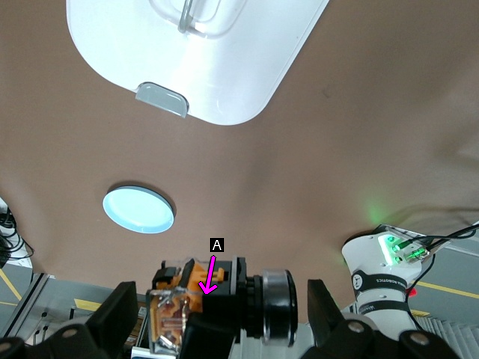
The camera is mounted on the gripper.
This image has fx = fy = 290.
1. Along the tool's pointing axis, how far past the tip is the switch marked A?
Around 0.049 m forward.
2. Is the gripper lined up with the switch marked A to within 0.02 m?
No
